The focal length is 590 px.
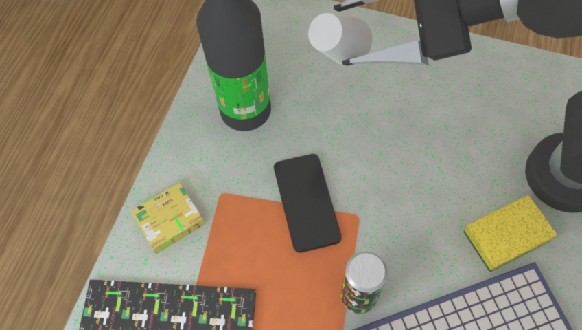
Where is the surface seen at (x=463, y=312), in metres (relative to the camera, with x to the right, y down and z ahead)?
(0.243, 0.207, 0.835)

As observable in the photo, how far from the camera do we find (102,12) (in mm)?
1961

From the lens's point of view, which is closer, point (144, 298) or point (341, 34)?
point (341, 34)

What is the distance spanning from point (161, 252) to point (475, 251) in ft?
1.559

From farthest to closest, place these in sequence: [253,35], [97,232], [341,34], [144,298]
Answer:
[97,232] > [144,298] > [253,35] > [341,34]

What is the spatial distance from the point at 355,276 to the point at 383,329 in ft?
0.441

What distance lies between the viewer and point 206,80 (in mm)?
1039

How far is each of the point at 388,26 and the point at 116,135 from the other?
985 millimetres

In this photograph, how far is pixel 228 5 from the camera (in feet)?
2.467

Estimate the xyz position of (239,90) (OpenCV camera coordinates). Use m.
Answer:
(-0.076, -0.111, 0.881)

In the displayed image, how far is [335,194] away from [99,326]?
402 mm

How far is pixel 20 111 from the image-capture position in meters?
1.803

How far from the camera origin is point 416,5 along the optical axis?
725 millimetres

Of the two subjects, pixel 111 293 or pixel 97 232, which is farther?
pixel 97 232

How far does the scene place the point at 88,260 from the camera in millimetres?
1589

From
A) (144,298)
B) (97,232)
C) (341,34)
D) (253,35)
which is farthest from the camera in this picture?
(97,232)

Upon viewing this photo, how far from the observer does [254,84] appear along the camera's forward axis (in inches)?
34.78

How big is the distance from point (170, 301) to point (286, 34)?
0.514 meters

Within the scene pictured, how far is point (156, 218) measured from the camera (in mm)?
902

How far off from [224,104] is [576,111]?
51.0cm

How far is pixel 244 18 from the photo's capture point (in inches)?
30.41

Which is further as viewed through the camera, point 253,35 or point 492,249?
point 492,249

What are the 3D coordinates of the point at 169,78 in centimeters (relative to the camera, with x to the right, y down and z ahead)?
(-37.6, -26.7, 183.9)
